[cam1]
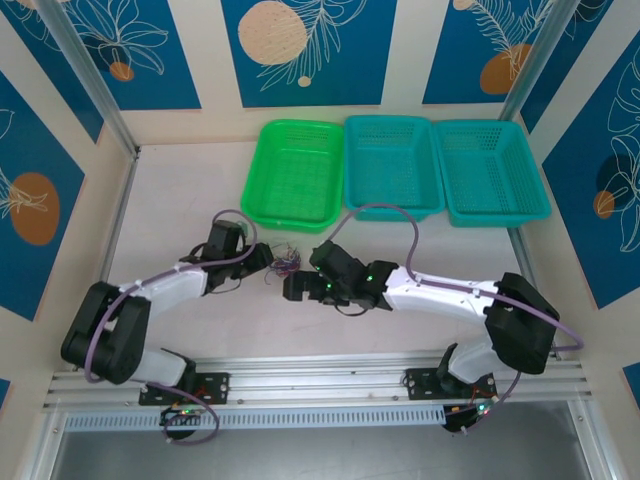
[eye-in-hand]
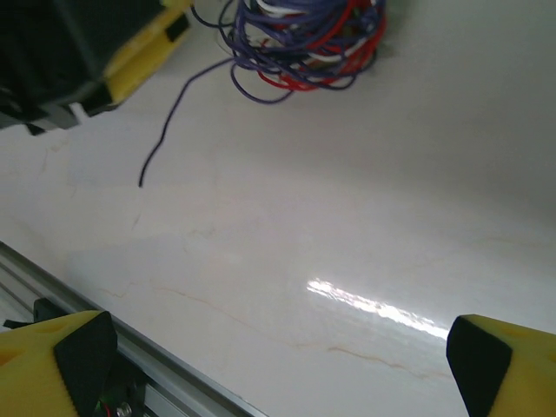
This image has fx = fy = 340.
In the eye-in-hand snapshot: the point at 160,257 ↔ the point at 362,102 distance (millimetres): 191
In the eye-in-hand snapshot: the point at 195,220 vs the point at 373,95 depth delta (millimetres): 77
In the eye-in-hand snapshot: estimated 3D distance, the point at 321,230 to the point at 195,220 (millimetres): 99
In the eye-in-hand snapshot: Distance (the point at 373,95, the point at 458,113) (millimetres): 39
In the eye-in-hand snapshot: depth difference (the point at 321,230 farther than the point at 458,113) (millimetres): 41
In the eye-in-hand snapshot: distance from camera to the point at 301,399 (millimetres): 204
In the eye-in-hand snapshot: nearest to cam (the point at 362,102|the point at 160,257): point at 362,102
